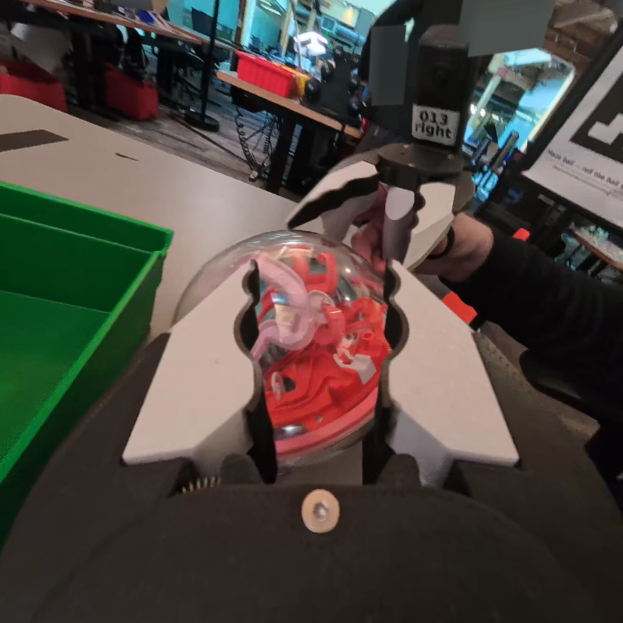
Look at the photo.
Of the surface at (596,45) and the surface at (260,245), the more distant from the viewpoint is the surface at (596,45).
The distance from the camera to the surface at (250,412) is 7 centimeters.
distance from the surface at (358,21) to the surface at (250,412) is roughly 644 centimeters
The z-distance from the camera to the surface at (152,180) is 54 centimeters.
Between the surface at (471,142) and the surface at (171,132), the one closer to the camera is the surface at (171,132).
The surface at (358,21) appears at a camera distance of 457 centimeters.
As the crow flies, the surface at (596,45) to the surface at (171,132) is 654 centimeters.
